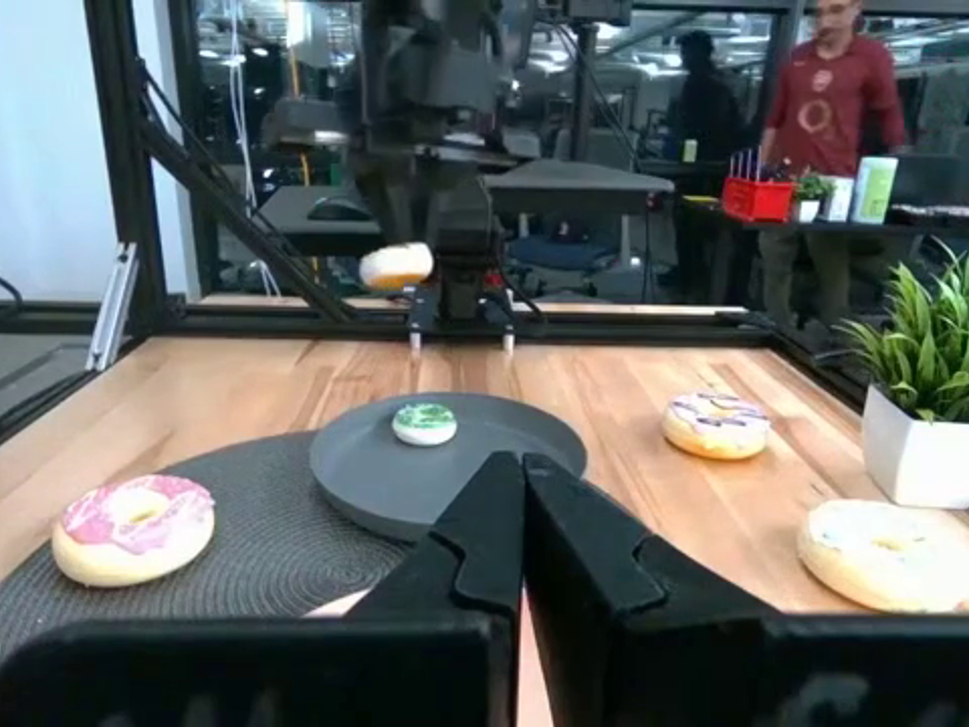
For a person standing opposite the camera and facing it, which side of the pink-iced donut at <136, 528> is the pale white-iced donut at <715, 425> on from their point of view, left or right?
left
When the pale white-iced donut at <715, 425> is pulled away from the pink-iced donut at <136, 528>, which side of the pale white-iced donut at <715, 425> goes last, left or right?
left
